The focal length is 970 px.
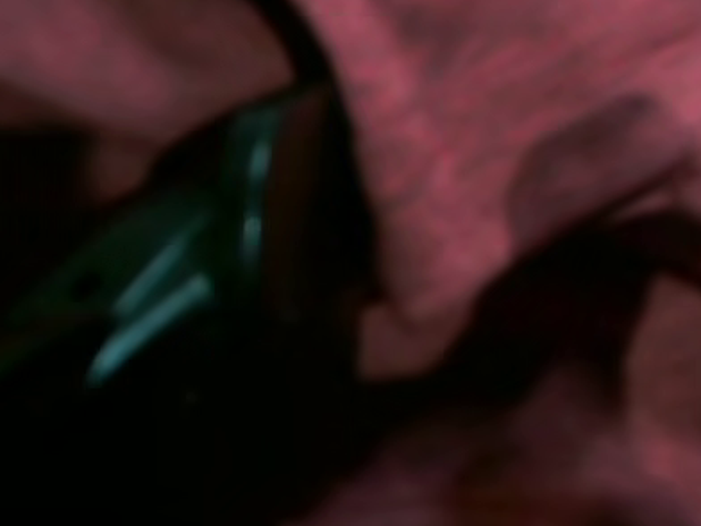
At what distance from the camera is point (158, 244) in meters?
0.089

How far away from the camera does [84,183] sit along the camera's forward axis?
0.119 m

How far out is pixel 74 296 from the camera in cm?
8.6

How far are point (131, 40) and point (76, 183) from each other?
0.018 metres

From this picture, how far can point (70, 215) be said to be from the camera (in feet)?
0.390

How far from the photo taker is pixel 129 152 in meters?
0.120

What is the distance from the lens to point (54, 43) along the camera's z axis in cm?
11.8

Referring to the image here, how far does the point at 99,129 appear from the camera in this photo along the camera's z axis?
11.9 cm

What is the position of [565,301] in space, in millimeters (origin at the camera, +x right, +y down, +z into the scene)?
(29, 5, 129)

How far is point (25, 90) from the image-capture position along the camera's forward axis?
0.115 metres

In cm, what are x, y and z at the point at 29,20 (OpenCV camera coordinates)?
(-3.4, -2.7, 11.8)

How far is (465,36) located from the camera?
0.125 metres

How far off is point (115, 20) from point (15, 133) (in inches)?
0.68

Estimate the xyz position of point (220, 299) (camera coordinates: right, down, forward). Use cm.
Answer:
(-1.1, 0.3, 9.1)
